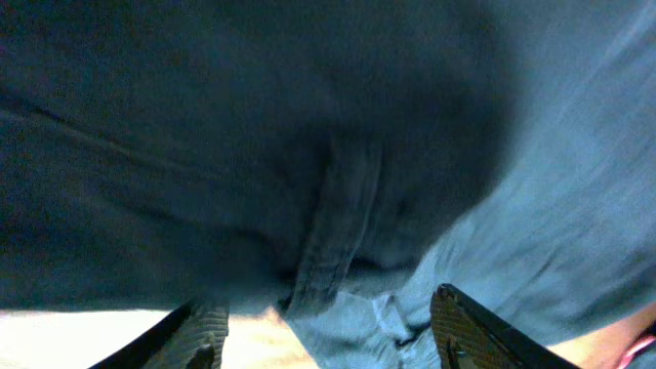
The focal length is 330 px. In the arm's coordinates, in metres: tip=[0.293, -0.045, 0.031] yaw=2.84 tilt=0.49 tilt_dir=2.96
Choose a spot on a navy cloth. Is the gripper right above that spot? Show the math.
Navy cloth: pixel (318, 157)
Where the gripper would land: (274, 230)
Offset right in the picture ≈ 0.018 m
Offset up in the picture ≈ 0.029 m
Picture right, in the arm's axes = (cos(yaw), sin(yaw)) = (cos(2.84), sin(2.84)) = (-0.955, 0.297)
Picture up, in the arm's axes = (-sin(yaw), cos(yaw)) = (-0.297, -0.955)
Move = offset right * picture right + offset up * picture up = 0.018 * (-0.955, 0.297) + 0.029 * (-0.297, -0.955) = (-0.026, -0.022) m
New position = tip + move = (0.293, -0.045) + (-0.026, -0.022) = (0.267, -0.067) m
Distance to move = sqrt((-0.026)^2 + (-0.022)^2) = 0.034 m
Lined up (within 0.02 m)? 0.034 >= 0.02, so no
